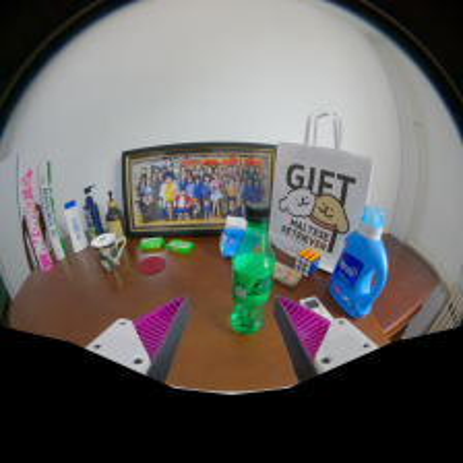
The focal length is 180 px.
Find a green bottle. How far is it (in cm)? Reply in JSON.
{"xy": [251, 284], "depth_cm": 24.6}
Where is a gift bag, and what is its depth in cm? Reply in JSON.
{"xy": [321, 203], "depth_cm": 45.4}
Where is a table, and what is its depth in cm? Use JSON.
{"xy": [218, 356], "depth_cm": 26.2}
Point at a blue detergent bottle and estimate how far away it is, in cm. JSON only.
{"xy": [362, 269], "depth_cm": 29.8}
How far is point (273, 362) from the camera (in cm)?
24.7
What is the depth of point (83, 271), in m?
0.434
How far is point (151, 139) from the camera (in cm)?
61.6
